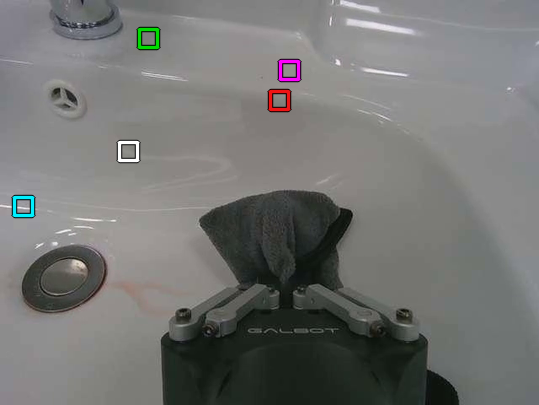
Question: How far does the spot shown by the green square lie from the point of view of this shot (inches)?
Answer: 9.5 inches

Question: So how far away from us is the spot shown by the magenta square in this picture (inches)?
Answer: 9.5 inches

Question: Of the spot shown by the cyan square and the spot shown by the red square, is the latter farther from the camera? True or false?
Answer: false

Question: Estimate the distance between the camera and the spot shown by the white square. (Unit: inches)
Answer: 10.1 inches

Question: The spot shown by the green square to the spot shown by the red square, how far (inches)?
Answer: 4.4 inches

